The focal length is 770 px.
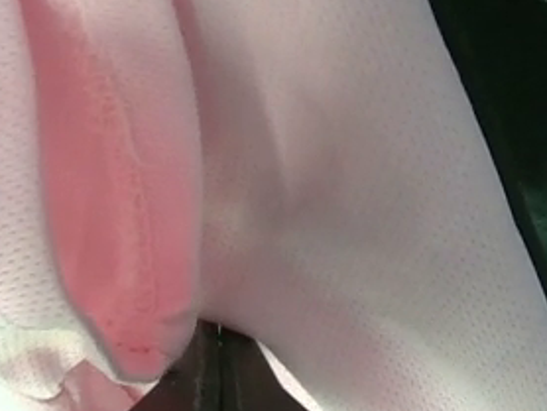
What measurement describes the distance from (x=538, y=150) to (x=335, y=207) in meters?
0.03

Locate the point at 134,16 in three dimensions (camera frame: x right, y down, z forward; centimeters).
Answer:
(-1.9, -2.5, 10.3)

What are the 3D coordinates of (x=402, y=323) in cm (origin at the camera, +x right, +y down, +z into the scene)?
(2.2, 2.0, 13.1)

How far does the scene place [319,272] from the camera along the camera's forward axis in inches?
5.03

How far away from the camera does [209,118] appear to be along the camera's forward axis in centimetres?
11.5

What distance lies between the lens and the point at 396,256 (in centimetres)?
12.2

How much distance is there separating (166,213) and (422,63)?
4.4 cm

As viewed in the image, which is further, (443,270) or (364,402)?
(364,402)

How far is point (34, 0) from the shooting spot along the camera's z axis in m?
0.10

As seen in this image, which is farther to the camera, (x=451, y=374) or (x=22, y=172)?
(x=451, y=374)

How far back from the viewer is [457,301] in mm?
125

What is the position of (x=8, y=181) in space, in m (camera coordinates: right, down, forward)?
(-0.037, -0.003, 0.105)

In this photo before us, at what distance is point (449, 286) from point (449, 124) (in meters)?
0.03

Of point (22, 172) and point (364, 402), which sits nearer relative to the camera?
point (22, 172)

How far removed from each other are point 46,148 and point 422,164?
5.4cm

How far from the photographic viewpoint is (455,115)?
0.352ft

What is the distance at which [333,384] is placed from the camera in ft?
0.46

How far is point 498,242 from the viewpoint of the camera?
0.388 feet

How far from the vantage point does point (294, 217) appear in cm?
12.2

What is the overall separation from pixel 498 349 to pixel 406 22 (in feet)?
0.20

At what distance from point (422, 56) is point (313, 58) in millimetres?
14
